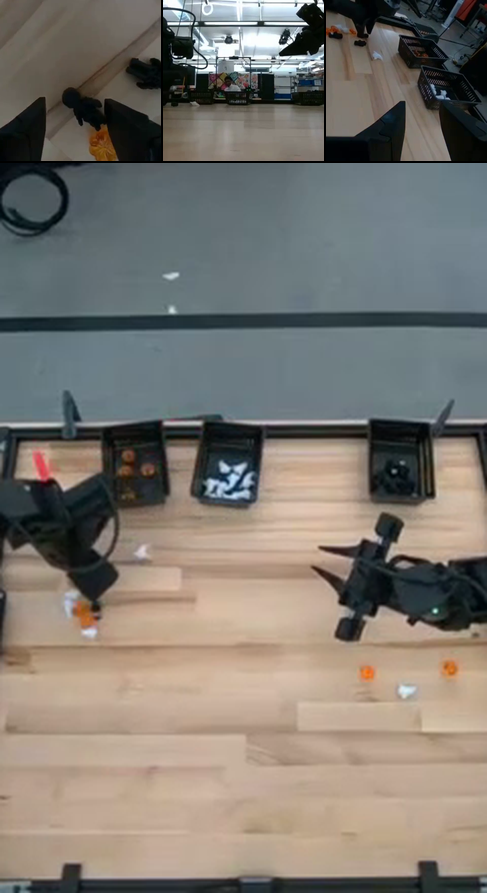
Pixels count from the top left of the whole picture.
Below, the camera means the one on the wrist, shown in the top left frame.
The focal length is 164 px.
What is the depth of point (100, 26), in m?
0.104
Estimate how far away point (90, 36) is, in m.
0.105
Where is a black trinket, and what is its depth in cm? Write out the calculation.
Position in the image: (82, 107)
Endpoints: (77, 121), (89, 97)
Apparent span = √((89 - 77)² + (121 - 97)²) = 27 px
Physical span ≈ 1.8 cm
Distance from the camera = focal length · physical span / apparent span = 164 · 1.8 / 27 = 10.9 cm
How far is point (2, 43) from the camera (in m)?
0.107
